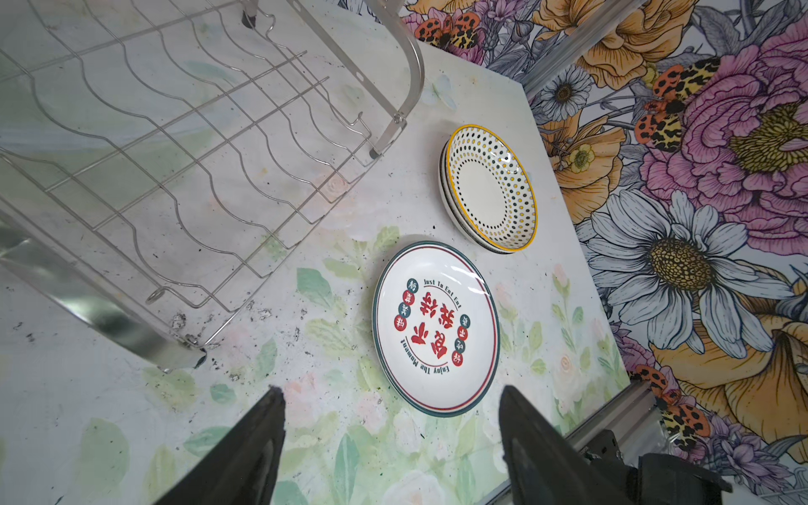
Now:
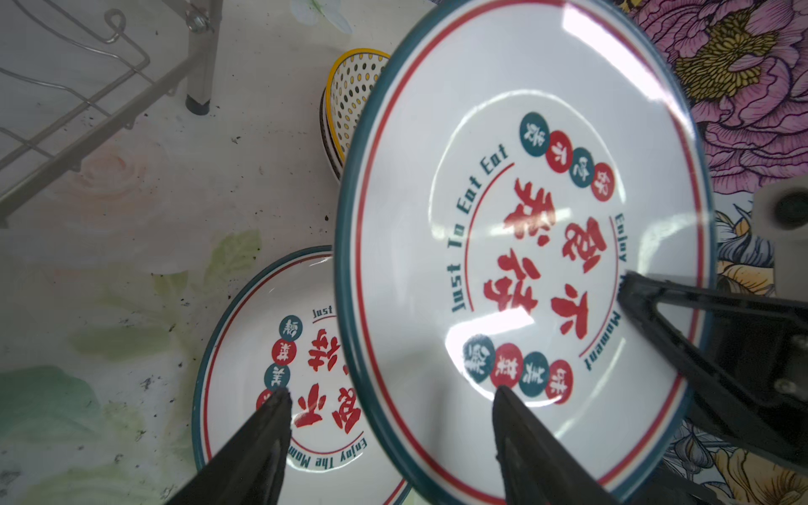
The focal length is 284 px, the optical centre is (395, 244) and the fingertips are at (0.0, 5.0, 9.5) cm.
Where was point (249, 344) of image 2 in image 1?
[392, 288]
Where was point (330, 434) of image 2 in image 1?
[429, 354]
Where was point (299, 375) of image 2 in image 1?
[415, 313]
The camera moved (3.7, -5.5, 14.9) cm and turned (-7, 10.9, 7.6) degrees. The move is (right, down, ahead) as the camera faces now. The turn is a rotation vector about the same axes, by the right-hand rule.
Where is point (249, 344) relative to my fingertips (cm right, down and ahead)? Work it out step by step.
Same point in image 1: (392, 288)
Lens distortion: small
Corrected for the turn = (392, 288) rotated by (7, -10.9, -7.6) degrees = (341, 257)
Disparity in x = 341 - 249 = 92 px
Pixels from centre = 341 - 395 = -54 px
Depth = (focal length * move right - pixels from centre * move ahead) / disparity = (284 * 3.7 - (-54) * 14.9) / 92 = (1050.8 - (-804.6)) / 92 = 1855.4 / 92 = 20.2 cm
Right of the camera ≈ -10.4 cm
Down from the camera ≈ 6.7 cm
From the fingertips = (right, down, depth) - fingertips = (-10.4, 6.7, 20.2) - (0.0, 5.0, 9.5) = (-10.4, 1.7, 10.7) cm
Between the fingers? no
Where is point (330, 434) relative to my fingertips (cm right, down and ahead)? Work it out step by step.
Same point in image 1: (429, 354)
Lens distortion: small
Corrected for the turn = (429, 354) rotated by (7, -10.9, -7.6) degrees = (386, 313)
Disparity in y = 313 - 434 = -121 px
Pixels from centre = 313 - 244 = 69 px
Depth = (focal length * move down - pixels from centre * move ahead) / disparity = (284 * (-5.5) - 69 * 14.9) / (-121) = (-1562 - 1028.1) / (-121) = -2590.1 / (-121) = 21.4 cm
Right of the camera ≈ -4.9 cm
Down from the camera ≈ 13.4 cm
From the fingertips = (right, down, depth) - fingertips = (-4.9, 13.4, 21.4) - (0.0, 5.0, 9.5) = (-4.9, 8.4, 11.9) cm
Between the fingers? no
